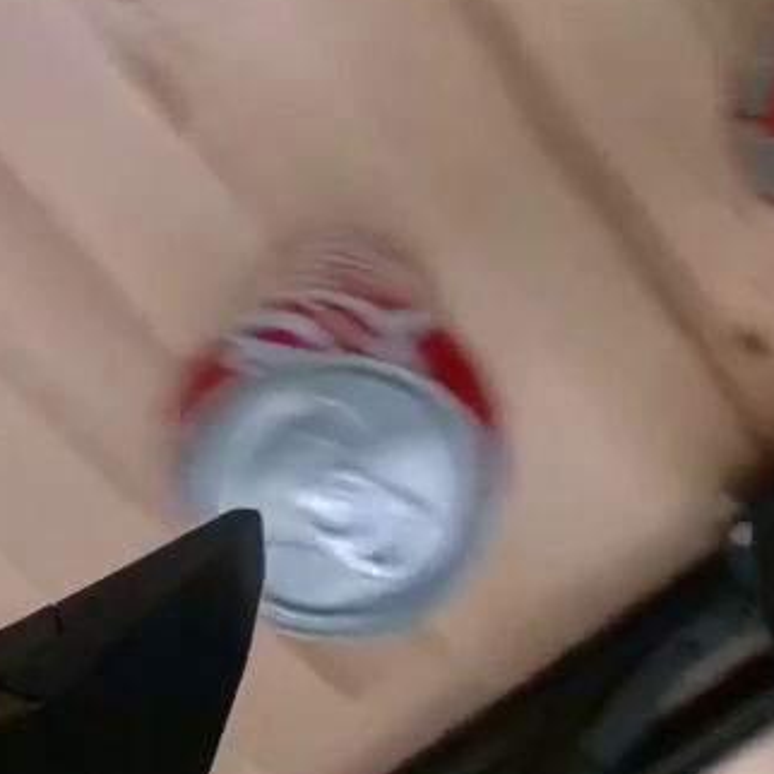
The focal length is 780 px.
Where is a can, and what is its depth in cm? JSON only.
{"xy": [340, 417], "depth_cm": 12.5}
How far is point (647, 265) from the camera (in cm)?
24.7
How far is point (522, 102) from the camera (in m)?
0.227
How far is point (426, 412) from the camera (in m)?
0.127
